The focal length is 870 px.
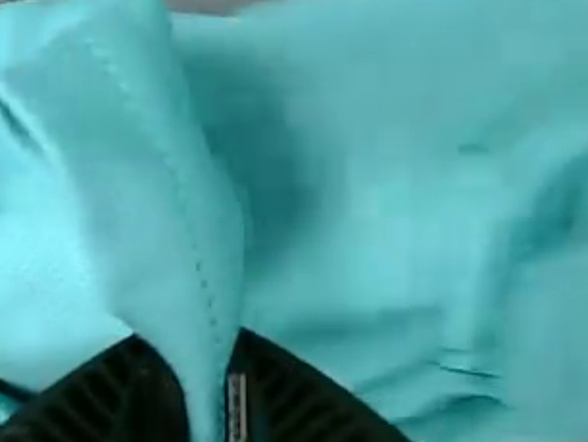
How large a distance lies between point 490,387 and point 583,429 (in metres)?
0.022

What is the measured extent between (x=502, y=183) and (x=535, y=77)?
2.0cm

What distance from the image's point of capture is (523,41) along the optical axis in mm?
161

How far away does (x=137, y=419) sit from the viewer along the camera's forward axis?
0.372 feet

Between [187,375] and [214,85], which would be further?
[214,85]

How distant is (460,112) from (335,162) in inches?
0.96

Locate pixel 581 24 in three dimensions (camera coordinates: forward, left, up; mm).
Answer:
(160, -51, 35)

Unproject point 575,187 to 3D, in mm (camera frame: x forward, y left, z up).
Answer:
(166, -52, 6)

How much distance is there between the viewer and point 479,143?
0.164m

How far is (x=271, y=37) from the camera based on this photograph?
163 mm

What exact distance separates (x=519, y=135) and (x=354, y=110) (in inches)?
1.20

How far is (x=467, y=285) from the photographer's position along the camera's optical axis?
0.548ft

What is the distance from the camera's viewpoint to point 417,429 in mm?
176

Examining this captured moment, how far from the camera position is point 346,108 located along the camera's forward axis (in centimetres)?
16.2

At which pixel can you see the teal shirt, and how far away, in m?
[563, 160], 0.164 m

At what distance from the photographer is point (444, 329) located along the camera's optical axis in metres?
0.169

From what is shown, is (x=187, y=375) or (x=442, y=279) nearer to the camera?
(x=187, y=375)
